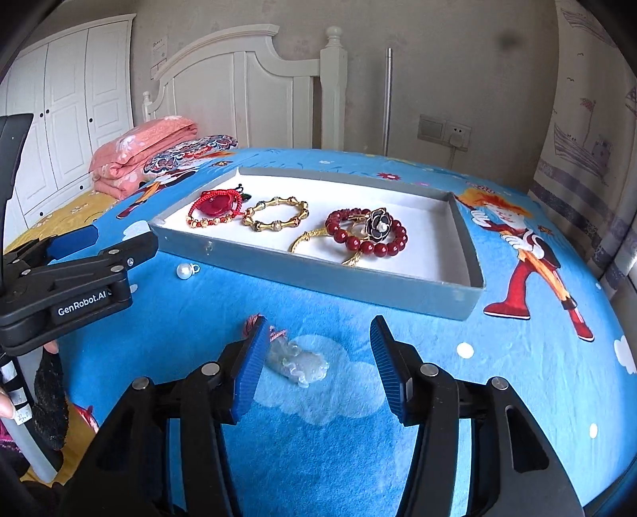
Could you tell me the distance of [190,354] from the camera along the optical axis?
13.4 cm

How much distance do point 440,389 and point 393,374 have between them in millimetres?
20

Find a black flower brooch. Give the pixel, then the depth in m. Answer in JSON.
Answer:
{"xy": [368, 231], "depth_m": 0.213}

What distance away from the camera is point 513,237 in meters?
0.246

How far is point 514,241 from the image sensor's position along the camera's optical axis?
0.241 m

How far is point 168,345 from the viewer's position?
0.137 meters

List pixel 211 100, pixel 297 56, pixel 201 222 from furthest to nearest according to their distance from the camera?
pixel 211 100 → pixel 297 56 → pixel 201 222

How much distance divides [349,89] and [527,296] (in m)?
0.854

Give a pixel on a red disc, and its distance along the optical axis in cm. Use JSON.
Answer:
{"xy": [215, 207], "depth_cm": 25.7}

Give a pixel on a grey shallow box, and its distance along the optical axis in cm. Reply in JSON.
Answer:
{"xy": [319, 275], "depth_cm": 16.6}

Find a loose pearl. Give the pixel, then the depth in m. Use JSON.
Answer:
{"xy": [183, 271], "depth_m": 0.183}

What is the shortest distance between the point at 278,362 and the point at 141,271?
17.3cm

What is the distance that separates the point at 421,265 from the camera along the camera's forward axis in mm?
199

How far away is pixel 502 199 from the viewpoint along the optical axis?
0.360 m

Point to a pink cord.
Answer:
(276, 335)

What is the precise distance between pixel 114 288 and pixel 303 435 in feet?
0.393

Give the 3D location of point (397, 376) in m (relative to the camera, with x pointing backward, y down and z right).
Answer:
(-0.075, 0.039, 0.026)

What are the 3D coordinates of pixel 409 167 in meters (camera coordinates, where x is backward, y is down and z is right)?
(-0.445, -0.192, 0.180)

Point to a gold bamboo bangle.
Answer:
(277, 219)

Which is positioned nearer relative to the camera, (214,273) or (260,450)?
(260,450)

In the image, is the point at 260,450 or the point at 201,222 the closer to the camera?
the point at 260,450

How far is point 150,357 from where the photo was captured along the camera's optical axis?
0.418ft

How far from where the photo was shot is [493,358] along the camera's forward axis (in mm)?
127
